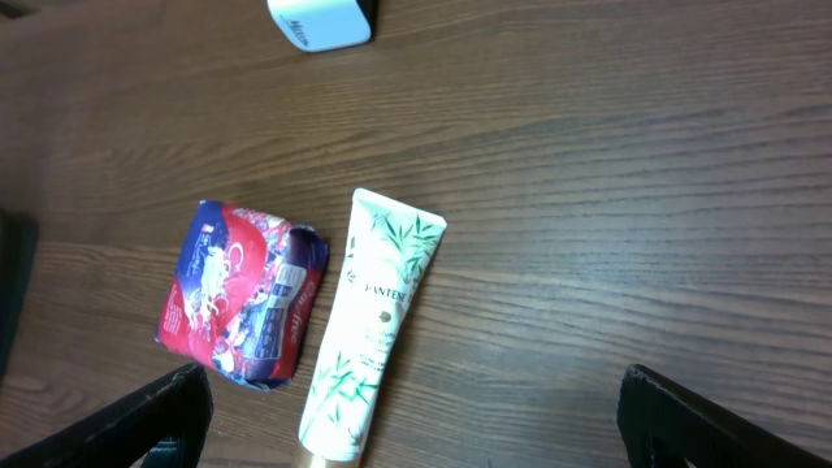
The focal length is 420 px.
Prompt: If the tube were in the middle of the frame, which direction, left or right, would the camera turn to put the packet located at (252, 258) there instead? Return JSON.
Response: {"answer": "left"}

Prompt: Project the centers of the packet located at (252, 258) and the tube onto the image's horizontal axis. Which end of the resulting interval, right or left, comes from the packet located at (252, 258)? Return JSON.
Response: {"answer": "left"}

